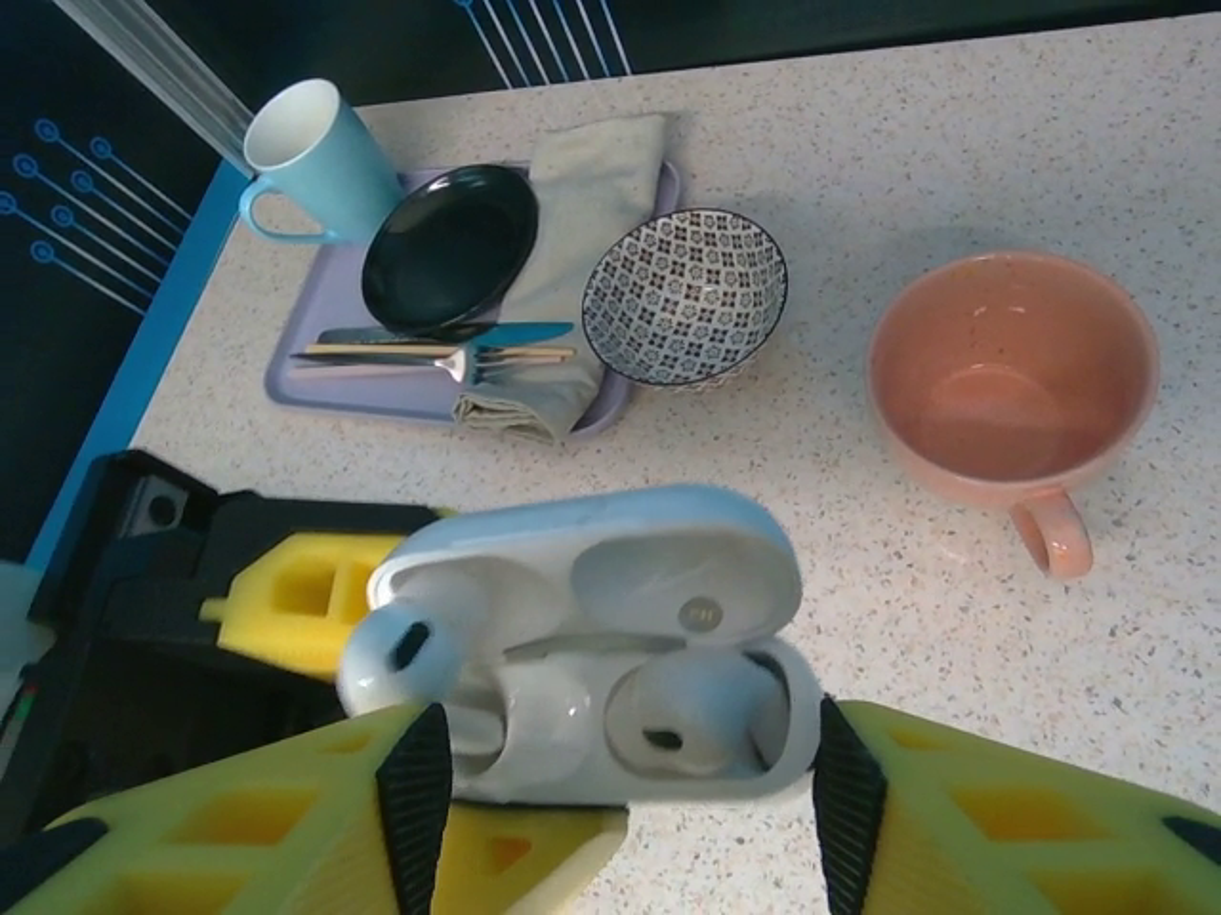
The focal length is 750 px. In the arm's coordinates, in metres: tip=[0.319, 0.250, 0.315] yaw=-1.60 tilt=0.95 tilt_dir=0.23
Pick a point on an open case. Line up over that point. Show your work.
Open case: pixel (632, 574)
Going straight down, the gripper lands at: (651, 749)
Offset right in the picture ≈ 0.002 m
Offset up in the picture ≈ 0.020 m
Picture right, in the arm's axes = (cos(yaw), sin(yaw)) = (cos(-1.60), sin(-1.60)) = (-0.029, -1.000)
Picture up, in the arm's axes = (-sin(yaw), cos(yaw)) = (1.000, -0.029)
Move = offset right × picture right + offset up × picture up = 0.002 × (-0.029, -1.000) + 0.020 × (1.000, -0.029) = (0.020, -0.003) m
Goal = tip + move = (0.319, 0.250) + (0.020, -0.003) = (0.339, 0.247) m
Length of the move = √(0.020² + (-0.003)²) = 0.02022 m
Lined up before moving (within 0.02 m)? 0.02022 ≥ 0.02, so no
